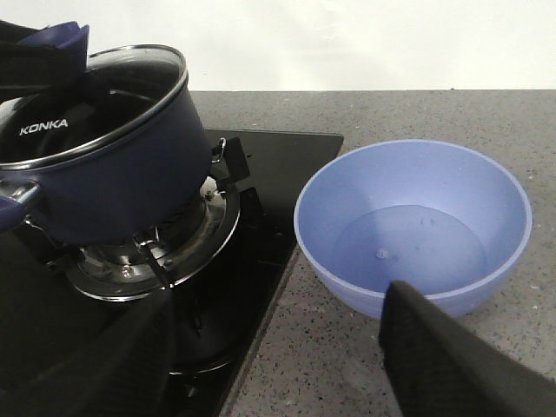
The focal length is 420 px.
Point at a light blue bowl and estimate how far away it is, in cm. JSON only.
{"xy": [429, 215], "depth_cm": 32.2}
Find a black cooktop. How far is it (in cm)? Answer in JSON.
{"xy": [49, 319], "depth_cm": 37.0}
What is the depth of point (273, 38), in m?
0.548
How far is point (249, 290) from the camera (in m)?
0.346
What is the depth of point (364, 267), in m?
0.330
